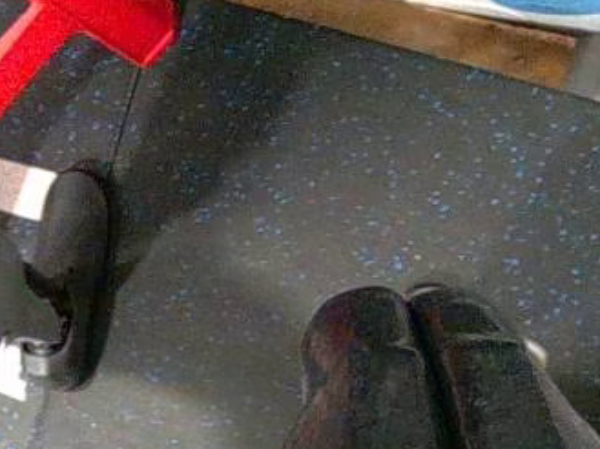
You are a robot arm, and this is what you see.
Prompt: Judge whether the floor at (394, 165) lies more than 150 cm away from the camera. Format: JSON
Response: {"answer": false}

Prompt: Estimate depth: the point at (93, 331). Measure in cm. Format: JSON
Response: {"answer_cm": 64.6}

Prompt: For this image, determine the depth of the point at (68, 247). Measure in cm. Format: JSON
Response: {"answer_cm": 62.8}

Prompt: distance from camera to the point at (551, 188)? Measure in cm. Format: JSON
Response: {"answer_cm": 59.9}

Prompt: What's the extra depth of the point at (84, 413) beyond the point at (409, 435)? Measure in cm. Format: JSON
Response: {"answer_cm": 58.6}

